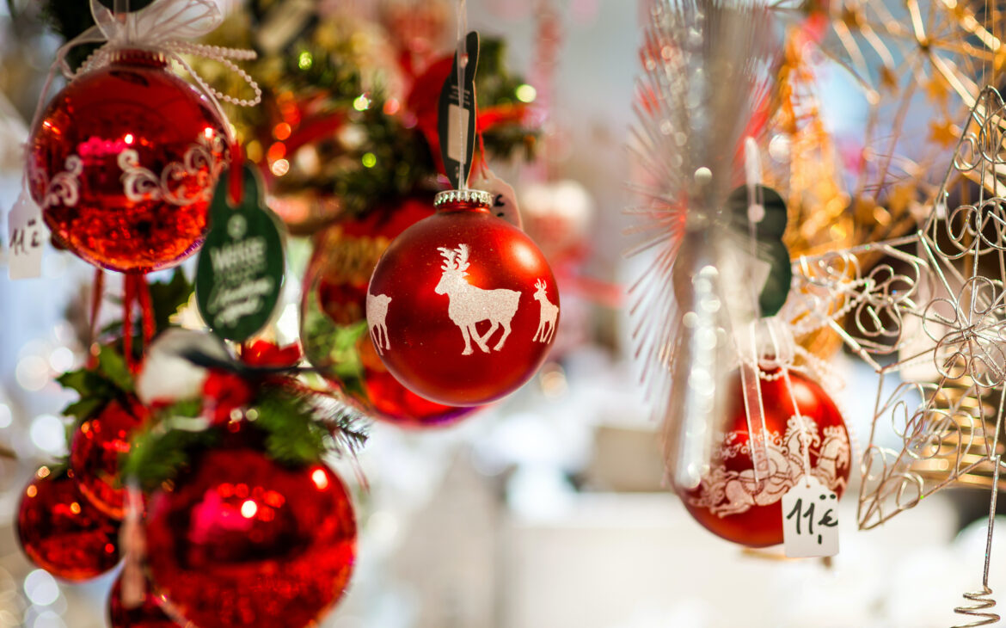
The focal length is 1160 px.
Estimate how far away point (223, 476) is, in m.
0.438
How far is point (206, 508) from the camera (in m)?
0.432
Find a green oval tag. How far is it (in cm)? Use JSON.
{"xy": [240, 261], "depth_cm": 45.6}
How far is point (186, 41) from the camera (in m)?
0.490
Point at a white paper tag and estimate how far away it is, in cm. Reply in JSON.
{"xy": [25, 238], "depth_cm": 49.6}
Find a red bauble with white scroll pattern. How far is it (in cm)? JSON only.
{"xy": [128, 165], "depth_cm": 44.3}
